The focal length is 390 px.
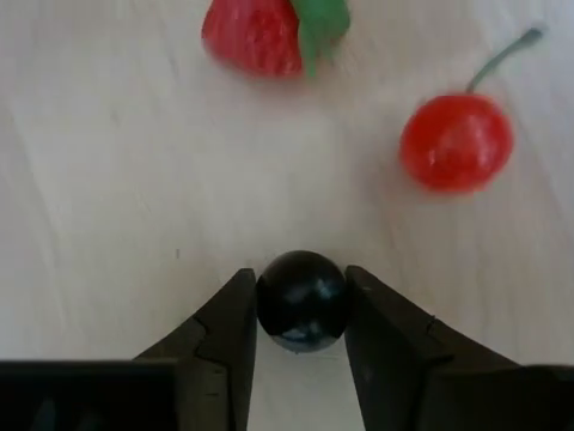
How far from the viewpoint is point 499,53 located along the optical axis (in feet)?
0.328

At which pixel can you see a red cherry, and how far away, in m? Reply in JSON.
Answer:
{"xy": [456, 141], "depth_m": 0.084}

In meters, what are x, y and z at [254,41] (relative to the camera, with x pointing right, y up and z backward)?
(-0.008, 0.041, -0.091)

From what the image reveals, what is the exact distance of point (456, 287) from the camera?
0.101 metres

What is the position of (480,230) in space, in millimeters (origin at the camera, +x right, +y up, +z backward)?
(49, -4, -100)

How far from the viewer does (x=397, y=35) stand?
0.103m

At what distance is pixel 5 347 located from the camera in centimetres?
11.6

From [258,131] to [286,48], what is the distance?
25 mm

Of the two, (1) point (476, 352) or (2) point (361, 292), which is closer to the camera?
(1) point (476, 352)

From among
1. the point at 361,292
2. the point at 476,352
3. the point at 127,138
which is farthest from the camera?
the point at 127,138

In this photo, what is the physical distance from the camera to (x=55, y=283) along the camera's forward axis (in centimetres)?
11.4

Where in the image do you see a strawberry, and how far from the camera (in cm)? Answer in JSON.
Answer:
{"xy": [262, 34], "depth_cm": 8.8}

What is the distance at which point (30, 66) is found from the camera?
11.7cm

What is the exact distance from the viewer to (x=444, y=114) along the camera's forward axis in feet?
0.282

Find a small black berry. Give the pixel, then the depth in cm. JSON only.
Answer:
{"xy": [301, 298], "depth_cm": 8.7}

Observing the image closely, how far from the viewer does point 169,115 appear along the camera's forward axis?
11.1 centimetres

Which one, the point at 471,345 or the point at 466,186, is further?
the point at 466,186

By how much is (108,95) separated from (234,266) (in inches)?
2.51

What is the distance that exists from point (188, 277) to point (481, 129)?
0.268 feet

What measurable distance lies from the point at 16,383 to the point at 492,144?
0.287 feet
